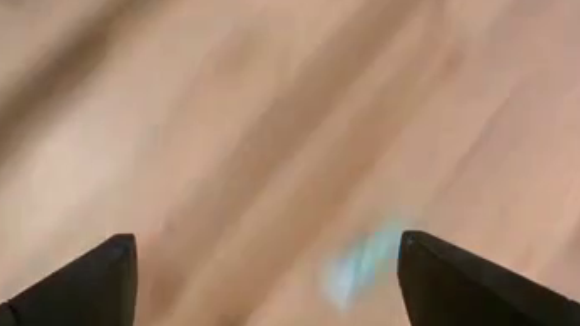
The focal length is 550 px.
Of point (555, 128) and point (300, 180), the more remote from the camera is point (555, 128).
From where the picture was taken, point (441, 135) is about 0.40 m away.
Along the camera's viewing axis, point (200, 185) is 0.35 m out.
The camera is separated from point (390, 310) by 0.37 m.
